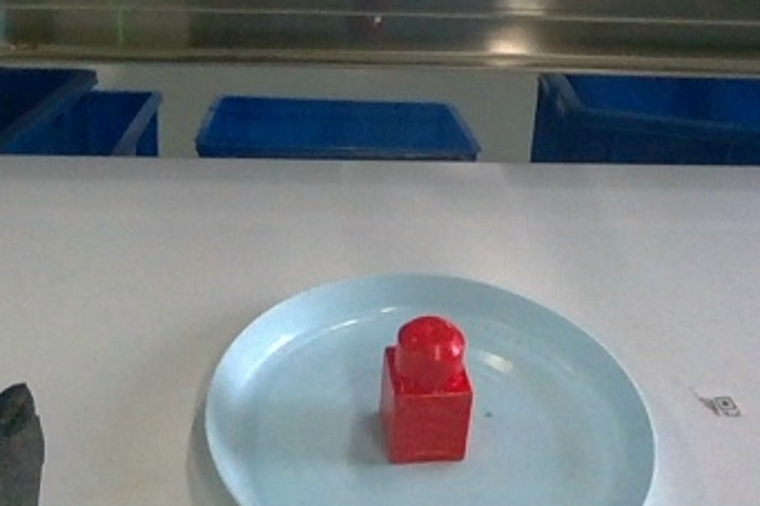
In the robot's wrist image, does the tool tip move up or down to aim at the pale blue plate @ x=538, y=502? Down.
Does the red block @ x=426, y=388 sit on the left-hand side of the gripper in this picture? No.
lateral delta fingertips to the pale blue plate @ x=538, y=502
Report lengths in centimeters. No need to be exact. 7 centimetres right.
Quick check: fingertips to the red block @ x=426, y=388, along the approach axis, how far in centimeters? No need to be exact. 19 centimetres.
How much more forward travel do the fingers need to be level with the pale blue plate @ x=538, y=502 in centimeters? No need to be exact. 17 centimetres.
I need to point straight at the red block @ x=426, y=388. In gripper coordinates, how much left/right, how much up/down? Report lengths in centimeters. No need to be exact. 3 centimetres right and 16 centimetres down.
